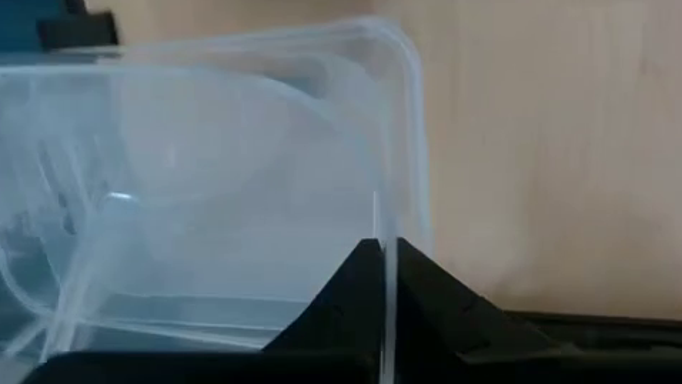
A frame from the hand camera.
What's the depth of the surface at 334,12 in this frame? 259 millimeters
What's the depth of the surface at 587,339 in this frame? 285 millimeters
What's the depth of the surface at 481,211 in this frame? 285 millimeters
What's the depth of the surface at 634,357 in this frame? 36 millimeters
What's the depth of the surface at 618,209 in this frame? 266 millimeters
What's the depth of the surface at 460,243 in this frame? 296 millimeters
Taking 530 millimeters as the threshold, is the surface at 360,19 beyond it from the camera? Write 1 for yes and 0 for no. 0
